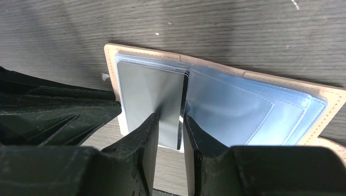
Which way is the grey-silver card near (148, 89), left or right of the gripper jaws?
left
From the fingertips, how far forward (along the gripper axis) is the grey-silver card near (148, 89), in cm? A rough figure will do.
1
